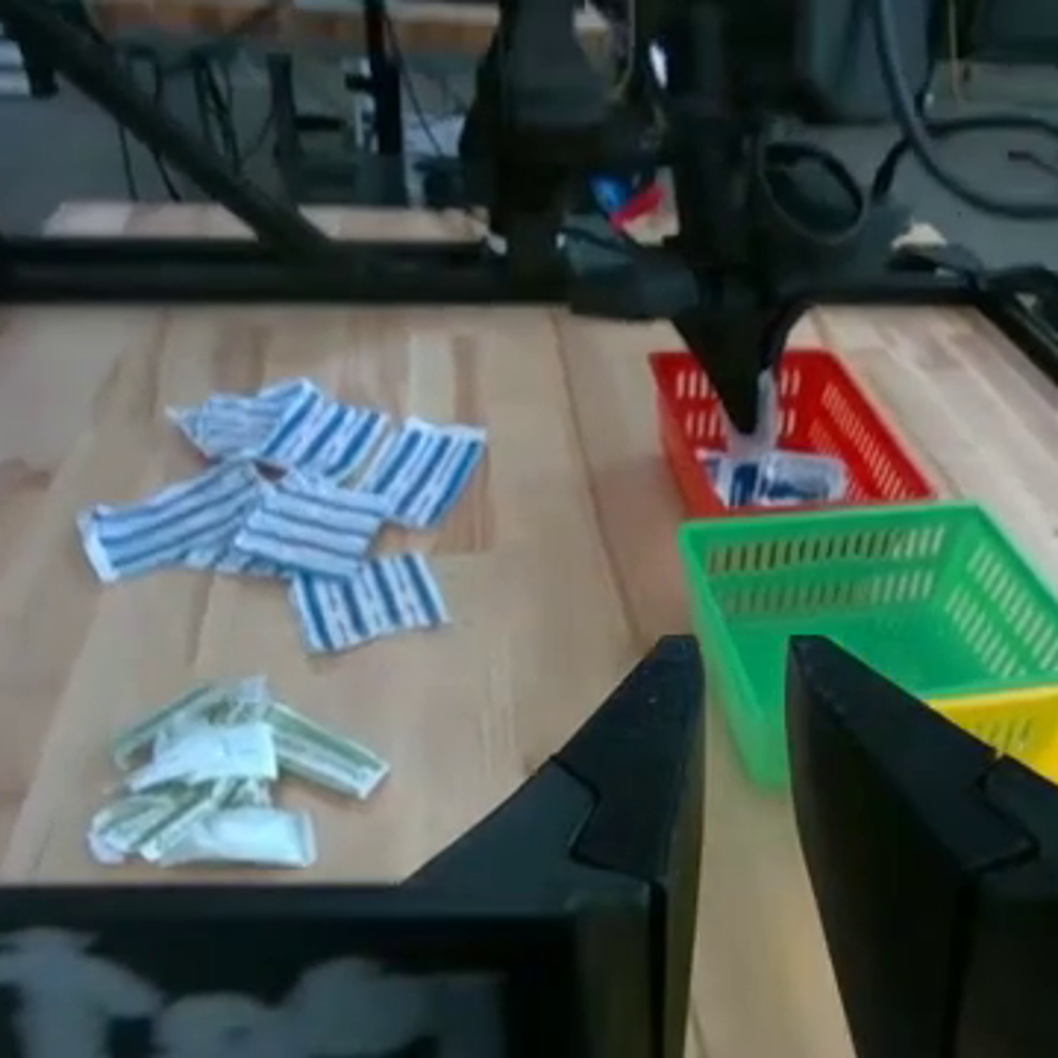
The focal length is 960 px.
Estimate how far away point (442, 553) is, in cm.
47.0
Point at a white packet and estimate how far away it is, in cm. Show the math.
Pixel: (239, 836)
Edge pixels: (183, 837), (312, 837)
Size in pixels = 312 - 183 = 129 px
True size ~ 4.2 cm
Distance = focal length * true size / size in pixels = 960 * 4.2 / 129 = 31.3 cm
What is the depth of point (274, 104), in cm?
245.4
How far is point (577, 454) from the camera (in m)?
0.551
